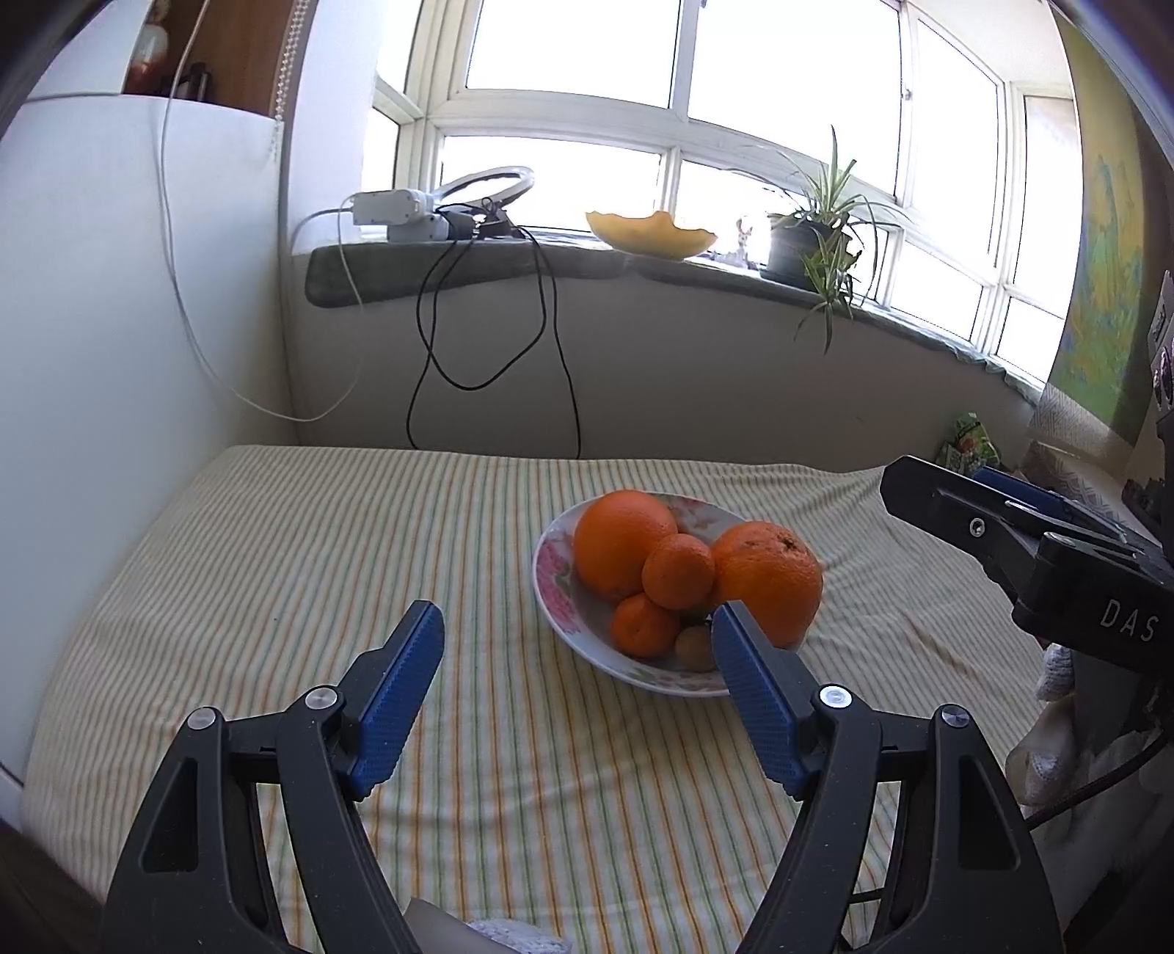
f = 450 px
A grasp on the mandarin at column 679, row 570 requires a jaw opening of about 4 cm.
The estimated distance from the striped tablecloth at column 294, row 588 to the large orange at column 622, row 543 is 22 cm.
Of the flowered bowl at column 557, row 588 and the brownish kiwi at column 694, row 648, the camera is farther from the flowered bowl.
